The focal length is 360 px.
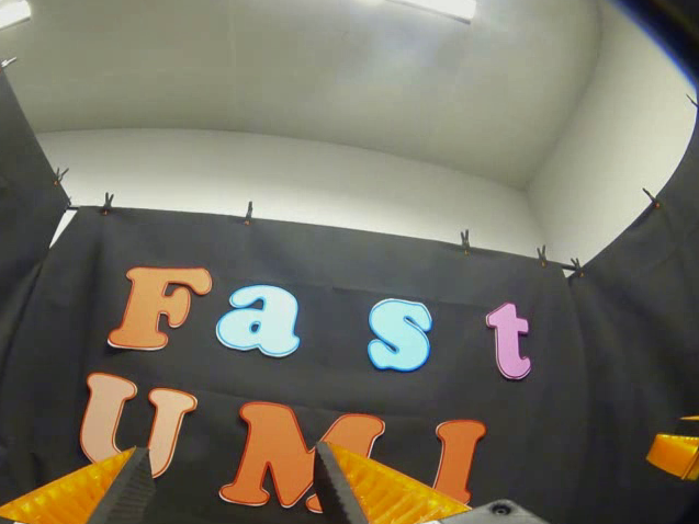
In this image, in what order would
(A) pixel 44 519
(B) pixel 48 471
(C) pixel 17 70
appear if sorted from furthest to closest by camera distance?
(C) pixel 17 70, (B) pixel 48 471, (A) pixel 44 519

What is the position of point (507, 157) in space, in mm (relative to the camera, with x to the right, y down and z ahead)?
(1356, -939, 2493)

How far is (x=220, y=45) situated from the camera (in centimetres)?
168.4

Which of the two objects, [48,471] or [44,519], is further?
[48,471]

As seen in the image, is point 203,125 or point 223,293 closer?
point 223,293

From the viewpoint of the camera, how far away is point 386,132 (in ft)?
7.89

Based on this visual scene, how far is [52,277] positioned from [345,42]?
6.849 ft

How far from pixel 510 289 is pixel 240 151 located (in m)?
1.99

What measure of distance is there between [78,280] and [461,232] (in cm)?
126.9

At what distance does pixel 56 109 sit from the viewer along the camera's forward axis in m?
1.79

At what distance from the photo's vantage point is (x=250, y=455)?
61.6cm

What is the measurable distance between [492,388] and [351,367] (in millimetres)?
397

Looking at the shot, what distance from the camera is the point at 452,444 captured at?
0.71 meters

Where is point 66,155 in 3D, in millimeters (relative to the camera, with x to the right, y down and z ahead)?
(-2040, -1025, 1878)

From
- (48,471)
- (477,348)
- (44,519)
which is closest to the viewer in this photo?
(44,519)

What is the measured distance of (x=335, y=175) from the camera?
2.27 metres

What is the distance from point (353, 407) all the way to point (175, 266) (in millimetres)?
648

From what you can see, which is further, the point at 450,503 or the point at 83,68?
the point at 83,68

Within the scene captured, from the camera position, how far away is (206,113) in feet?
7.19

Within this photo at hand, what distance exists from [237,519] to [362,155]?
249.8 cm

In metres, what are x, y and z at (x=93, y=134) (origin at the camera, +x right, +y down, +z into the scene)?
(-1.915, -1.260, 2.055)

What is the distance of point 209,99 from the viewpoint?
81.57 inches

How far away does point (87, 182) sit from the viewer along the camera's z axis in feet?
5.83
